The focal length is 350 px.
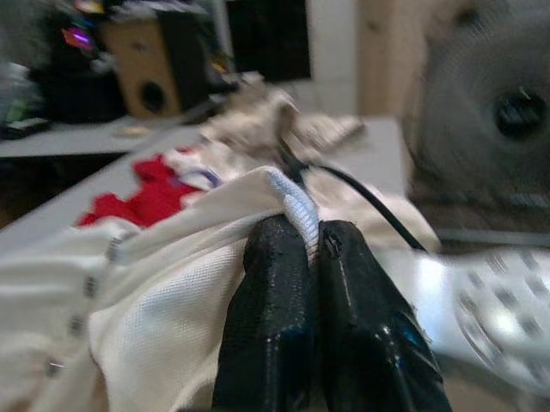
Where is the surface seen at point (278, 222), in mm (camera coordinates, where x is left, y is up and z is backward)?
(0, -4, -83)

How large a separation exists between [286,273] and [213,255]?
0.123 ft

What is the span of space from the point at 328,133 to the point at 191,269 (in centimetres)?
72.9

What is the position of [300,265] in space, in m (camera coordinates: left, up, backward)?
(-0.005, -0.012, -0.071)

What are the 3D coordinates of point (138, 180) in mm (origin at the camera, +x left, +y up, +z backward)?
(308, 59, -773)

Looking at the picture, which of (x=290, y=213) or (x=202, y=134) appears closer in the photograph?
(x=290, y=213)

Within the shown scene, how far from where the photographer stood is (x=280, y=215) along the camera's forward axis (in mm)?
88

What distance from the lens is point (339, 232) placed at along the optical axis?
80 mm

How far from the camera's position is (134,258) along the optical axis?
0.127 m

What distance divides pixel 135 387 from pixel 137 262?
0.142 ft

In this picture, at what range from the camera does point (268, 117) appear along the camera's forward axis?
0.666 m

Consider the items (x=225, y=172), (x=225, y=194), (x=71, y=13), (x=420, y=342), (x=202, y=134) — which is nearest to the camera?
(x=420, y=342)

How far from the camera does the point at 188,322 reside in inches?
3.73

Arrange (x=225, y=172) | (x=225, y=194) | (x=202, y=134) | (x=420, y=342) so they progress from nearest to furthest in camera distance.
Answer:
(x=420, y=342) → (x=225, y=194) → (x=225, y=172) → (x=202, y=134)

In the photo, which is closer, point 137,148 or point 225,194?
point 225,194

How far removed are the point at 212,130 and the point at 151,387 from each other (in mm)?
880

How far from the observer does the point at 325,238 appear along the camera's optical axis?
8.0 centimetres

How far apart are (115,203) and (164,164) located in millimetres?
199

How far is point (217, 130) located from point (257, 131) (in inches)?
8.24

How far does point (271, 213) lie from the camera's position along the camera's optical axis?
95 mm

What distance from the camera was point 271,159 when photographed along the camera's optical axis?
75.4cm

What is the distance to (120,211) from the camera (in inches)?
21.28

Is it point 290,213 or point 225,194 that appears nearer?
point 290,213
